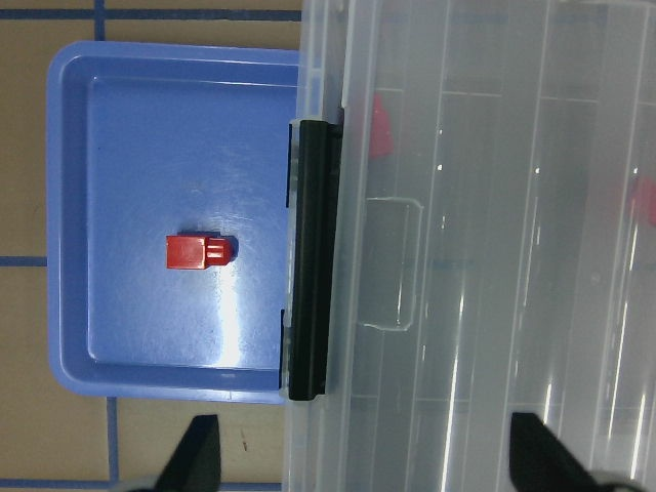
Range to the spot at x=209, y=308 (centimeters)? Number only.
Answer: 47.8
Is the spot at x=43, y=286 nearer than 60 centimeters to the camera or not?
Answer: Yes
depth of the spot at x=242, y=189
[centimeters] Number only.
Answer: 46.6
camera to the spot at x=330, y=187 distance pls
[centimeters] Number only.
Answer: 29.6
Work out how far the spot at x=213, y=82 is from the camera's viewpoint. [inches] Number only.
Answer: 17.9
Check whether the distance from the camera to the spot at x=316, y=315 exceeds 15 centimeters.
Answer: Yes
